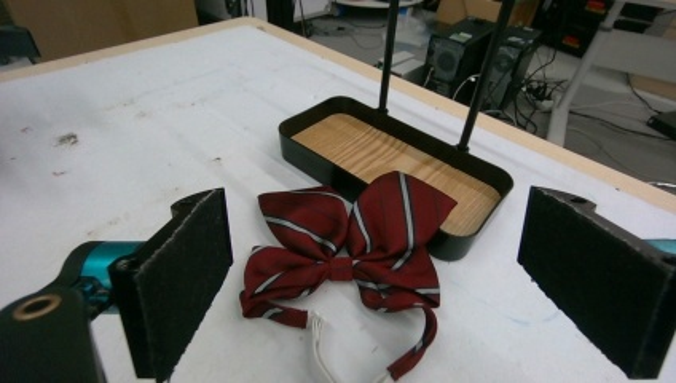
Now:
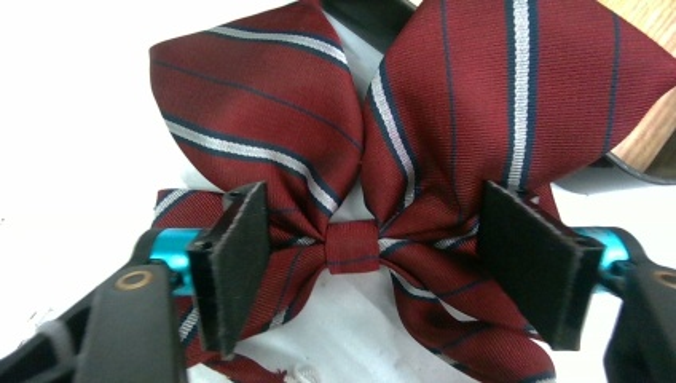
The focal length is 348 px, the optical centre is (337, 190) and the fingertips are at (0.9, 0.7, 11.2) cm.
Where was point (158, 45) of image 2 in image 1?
[264, 193]
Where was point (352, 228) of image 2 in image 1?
[342, 257]
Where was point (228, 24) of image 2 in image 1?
[294, 190]
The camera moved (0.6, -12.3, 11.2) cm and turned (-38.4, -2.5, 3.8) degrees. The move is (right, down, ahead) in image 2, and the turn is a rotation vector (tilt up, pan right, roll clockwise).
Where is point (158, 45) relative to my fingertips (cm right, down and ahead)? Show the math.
Same point in image 1: (264, 193)
Lens distortion: small
Corrected for the turn = (264, 193) rotated by (38.4, 2.5, -3.8) degrees = (255, -73)
Shift in y = -73 - 45 = -118 px
Pixels from centre = -73 - 190 = -263 px
Depth = (focal length · move down - pixels from centre · move ahead) / shift = (348 · (-12.3) - (-263) · 11.2) / (-118) = (-4280.4 - (-2945.6)) / (-118) = -1334.8 / (-118) = 11.3 cm
Right of the camera = (x - centre x) · depth / focal length = (158 - 337) · 11.3 / 348 = -5.8 cm
Down from the camera = (y - centre y) · depth / focal length = (45 - 190) · 11.3 / 348 = -4.7 cm
From the fingertips = (right, down, depth) - fingertips = (-5.8, -4.7, 11.3) - (0.9, 0.7, 11.2) = (-6.7, -5.4, 0.1) cm
Is that point where the fingertips would close? no
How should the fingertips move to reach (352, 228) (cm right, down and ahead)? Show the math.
Same point in image 1: (342, 257)
Lens distortion: small
Corrected for the turn = (342, 257) rotated by (38.4, 2.5, -3.8) degrees = (355, 8)
Shift in y = 8 - 228 = -220 px
Pixels from centre = 8 - 190 = -182 px
Depth = (focal length · move down - pixels from centre · move ahead) / shift = (348 · (-12.3) - (-182) · 11.2) / (-220) = (-4280.4 - (-2038.4)) / (-220) = -2242 / (-220) = 10.2 cm
Right of the camera = (x - centre x) · depth / focal length = (352 - 337) · 10.2 / 348 = 0.4 cm
Down from the camera = (y - centre y) · depth / focal length = (228 - 190) · 10.2 / 348 = 1.1 cm
From the fingertips = (right, down, depth) - fingertips = (0.4, 1.1, 10.2) - (0.9, 0.7, 11.2) = (-0.5, 0.4, -1.0) cm
Is that point where the fingertips would close? yes
